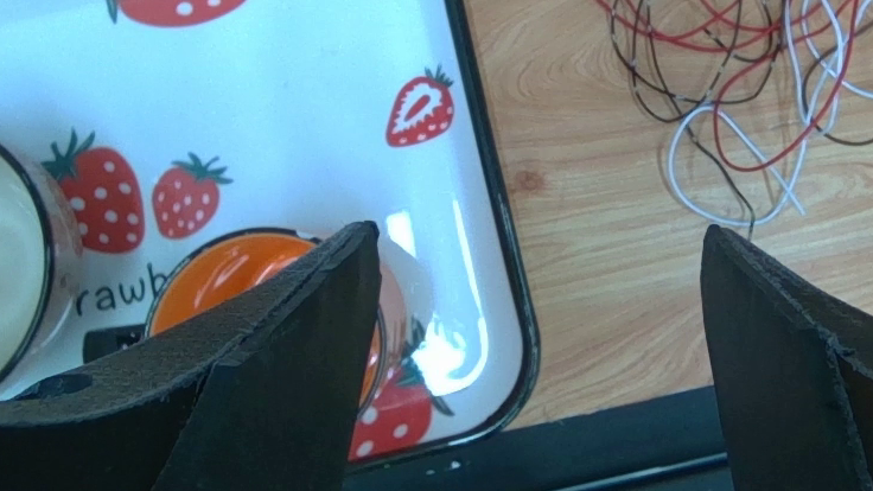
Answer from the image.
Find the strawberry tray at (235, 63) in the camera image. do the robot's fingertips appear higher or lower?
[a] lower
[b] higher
a
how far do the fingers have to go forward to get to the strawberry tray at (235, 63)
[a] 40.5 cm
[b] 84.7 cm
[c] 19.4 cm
c
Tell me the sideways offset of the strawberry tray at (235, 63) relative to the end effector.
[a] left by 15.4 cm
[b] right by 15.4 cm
a
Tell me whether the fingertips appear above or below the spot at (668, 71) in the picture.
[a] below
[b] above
a
